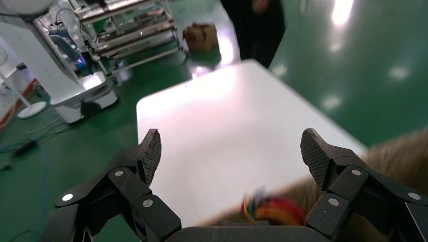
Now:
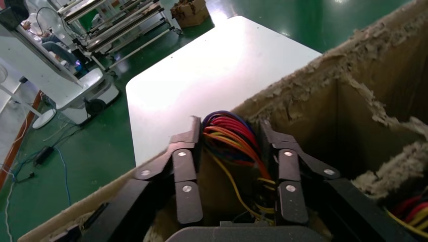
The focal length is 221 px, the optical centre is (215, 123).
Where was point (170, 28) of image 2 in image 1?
[179, 48]
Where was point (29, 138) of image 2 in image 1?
[10, 127]
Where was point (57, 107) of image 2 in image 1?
[52, 103]
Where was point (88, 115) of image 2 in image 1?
[81, 116]
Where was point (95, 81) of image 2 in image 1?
[96, 85]
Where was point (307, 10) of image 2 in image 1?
[308, 60]
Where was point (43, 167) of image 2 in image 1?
[21, 161]
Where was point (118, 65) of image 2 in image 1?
[120, 72]
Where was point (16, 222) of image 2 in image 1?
out of view
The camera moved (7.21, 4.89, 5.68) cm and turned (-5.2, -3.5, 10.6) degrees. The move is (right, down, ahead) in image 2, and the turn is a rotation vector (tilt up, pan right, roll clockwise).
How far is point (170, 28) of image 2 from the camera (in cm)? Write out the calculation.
Same point in image 1: (179, 48)
Lens distortion: small
With the camera's turn undone = (179, 48) rotated by (5.2, 3.5, -10.6) degrees = (176, 33)
Disparity in x = 176 - 170 = 6 px, too small to triangulate
Depth by eye ~ 307.4 cm
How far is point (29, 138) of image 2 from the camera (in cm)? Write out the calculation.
Same point in image 1: (10, 127)
Lens distortion: small
With the camera's turn undone = (10, 127) rotated by (5.2, 3.5, -10.6) degrees = (37, 142)
Disparity in x = 37 - 29 = 8 px, too small to triangulate
Depth by eye ~ 280.3 cm
